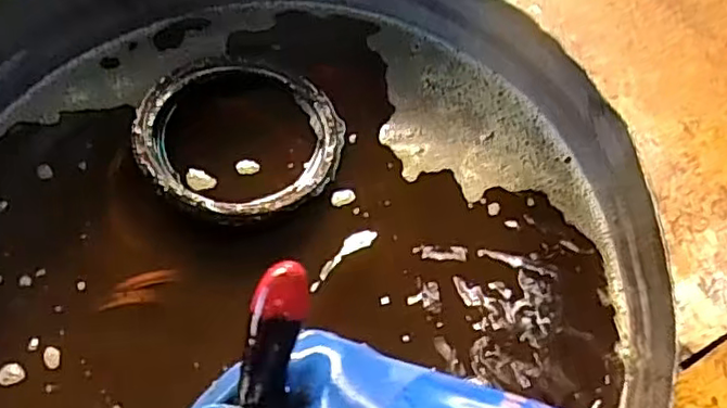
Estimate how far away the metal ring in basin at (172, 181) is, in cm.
56.2
